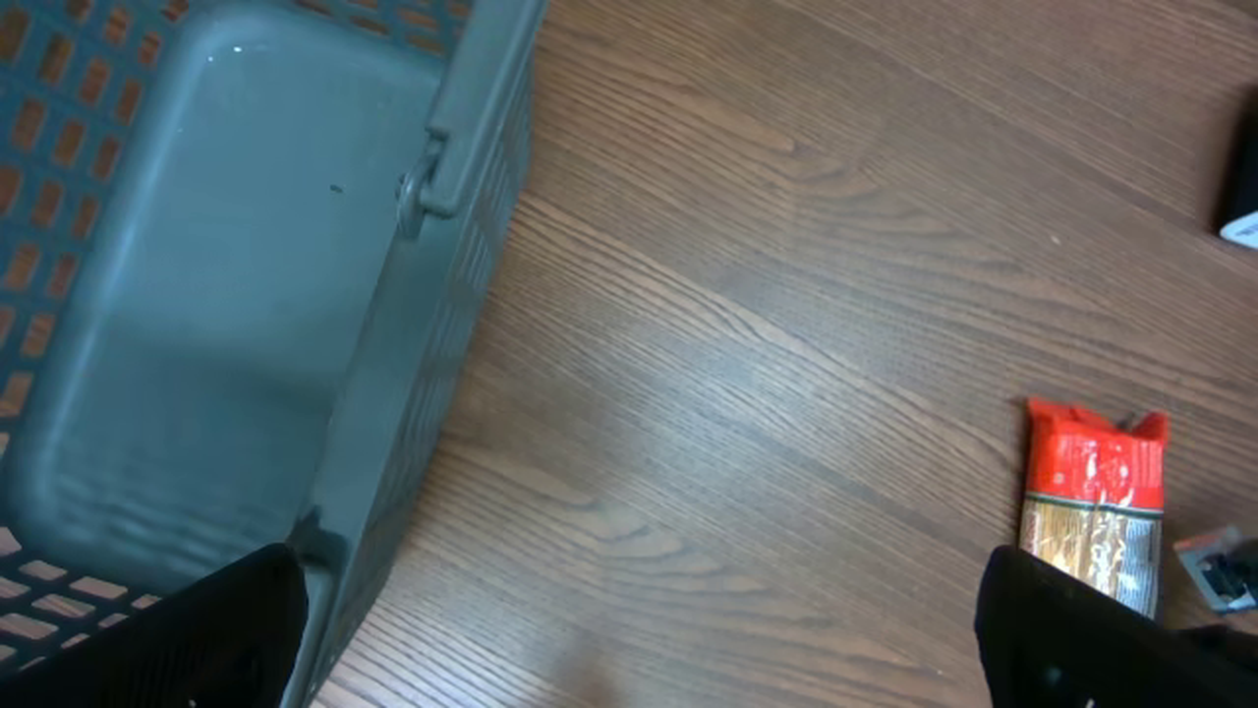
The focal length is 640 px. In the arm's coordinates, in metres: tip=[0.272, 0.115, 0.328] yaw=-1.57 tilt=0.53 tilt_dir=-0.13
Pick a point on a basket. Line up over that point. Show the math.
Basket: at (264, 150)
Spot straight below the gripper: (591, 438)
Offset right in the picture ≈ -0.216 m
Offset up in the picture ≈ 0.186 m
Picture right, in the arm's axes = (cos(yaw), sin(yaw)) = (cos(-1.57), sin(-1.57)) = (0.001, -1.000)
Picture up, in the arm's axes = (-sin(yaw), cos(yaw)) = (1.000, 0.001)
Move = offset right · picture right + offset up · picture up = -0.216 · (0.001, -1.000) + 0.186 · (1.000, 0.001) = (0.186, 0.216) m
Target = tip + move = (0.272, 0.115) + (0.186, 0.216) = (0.458, 0.331) m
Distance to move = √(0.186² + 0.216²) = 0.285 m
Lined up already (within 0.02 m)? 0.285 ≥ 0.02, so no
